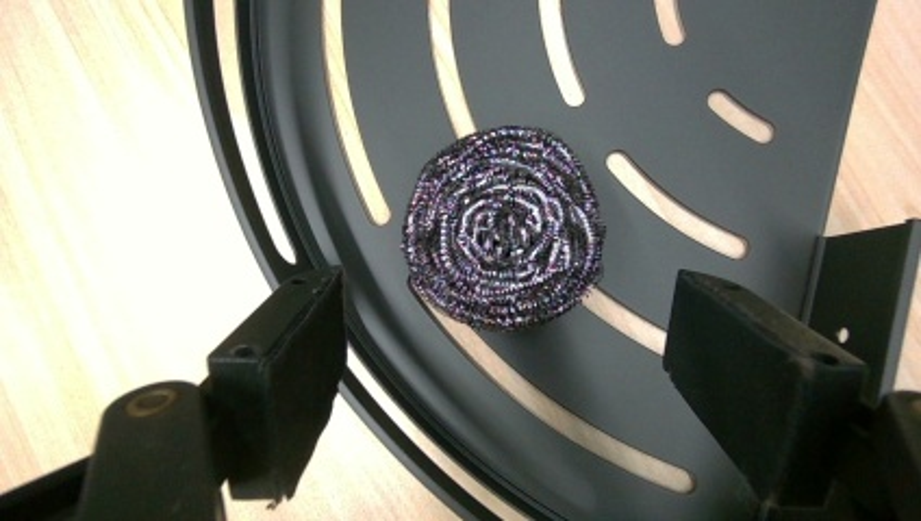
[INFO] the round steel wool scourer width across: 2.2 inches
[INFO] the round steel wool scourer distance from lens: 5.0 inches
